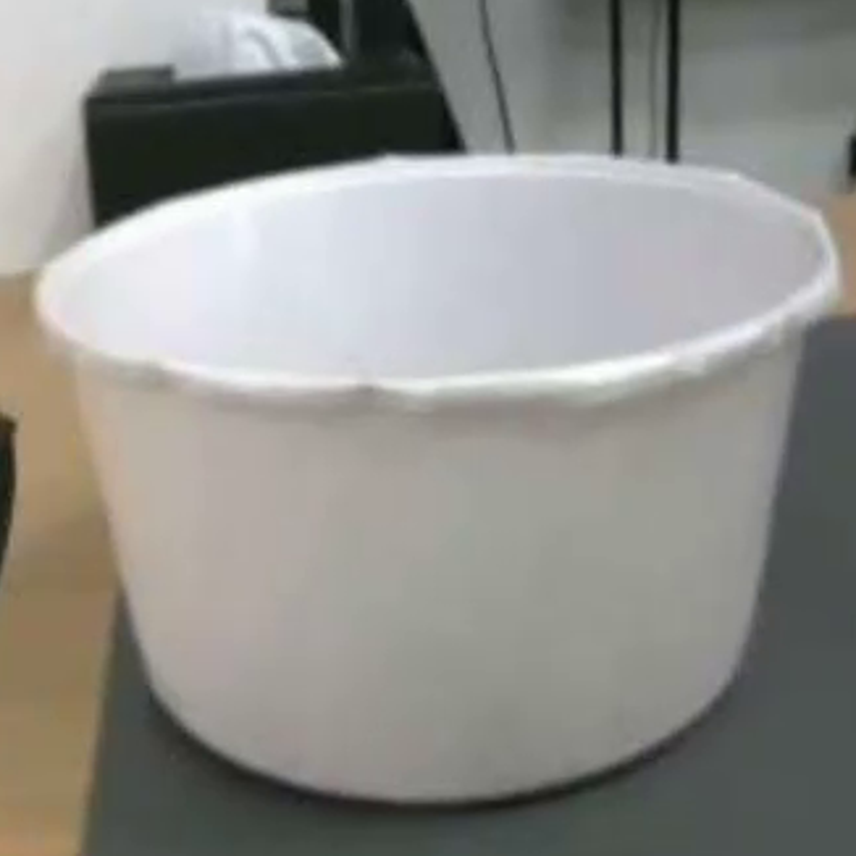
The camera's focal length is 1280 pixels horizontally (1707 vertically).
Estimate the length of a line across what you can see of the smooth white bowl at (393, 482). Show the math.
Physical span ≈ 17.2 cm
Edge pixels: (103, 494), (777, 467)
Apparent span = √((777 − 103)² + (494 − 467)²) = 675 px
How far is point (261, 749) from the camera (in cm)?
32.4
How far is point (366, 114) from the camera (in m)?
0.703
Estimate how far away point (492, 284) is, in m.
0.463
